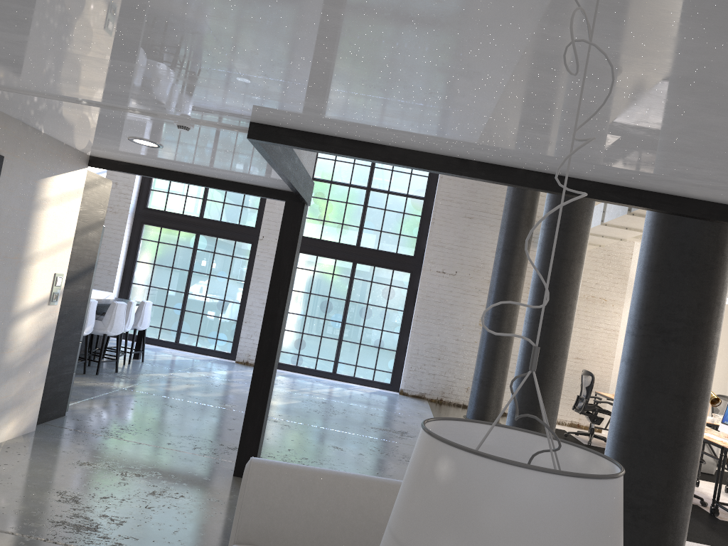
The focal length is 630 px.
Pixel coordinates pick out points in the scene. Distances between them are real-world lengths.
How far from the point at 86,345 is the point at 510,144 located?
6652 millimetres

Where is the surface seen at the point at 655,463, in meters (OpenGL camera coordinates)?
(1.70, -1.05, -3.67)

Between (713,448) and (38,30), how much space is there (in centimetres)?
960

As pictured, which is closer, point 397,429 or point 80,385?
point 80,385

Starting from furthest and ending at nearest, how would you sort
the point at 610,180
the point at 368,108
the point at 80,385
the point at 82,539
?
the point at 80,385
the point at 82,539
the point at 610,180
the point at 368,108

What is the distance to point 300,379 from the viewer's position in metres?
10.8

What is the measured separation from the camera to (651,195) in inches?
118

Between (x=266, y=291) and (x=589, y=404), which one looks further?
(x=266, y=291)

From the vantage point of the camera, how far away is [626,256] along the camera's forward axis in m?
11.2

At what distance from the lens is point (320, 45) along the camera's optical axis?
6.48 feet

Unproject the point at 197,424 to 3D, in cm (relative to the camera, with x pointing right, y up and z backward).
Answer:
(-167, -142, -635)

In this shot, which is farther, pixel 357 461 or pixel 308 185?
pixel 357 461

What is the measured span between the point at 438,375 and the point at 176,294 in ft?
16.7

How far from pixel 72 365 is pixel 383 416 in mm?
4383

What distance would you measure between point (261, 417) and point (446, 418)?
3.95 m

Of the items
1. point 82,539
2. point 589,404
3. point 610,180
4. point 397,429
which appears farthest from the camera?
point 589,404

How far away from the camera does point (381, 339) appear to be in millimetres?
11659

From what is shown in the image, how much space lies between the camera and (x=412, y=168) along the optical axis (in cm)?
307

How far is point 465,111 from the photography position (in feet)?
7.69

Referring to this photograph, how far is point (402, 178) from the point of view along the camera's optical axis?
463 inches

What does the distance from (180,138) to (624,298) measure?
9.40 metres

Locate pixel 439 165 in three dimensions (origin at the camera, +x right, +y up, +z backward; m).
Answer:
(0.36, 0.57, -3.04)

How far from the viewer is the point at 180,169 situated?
5.02 m
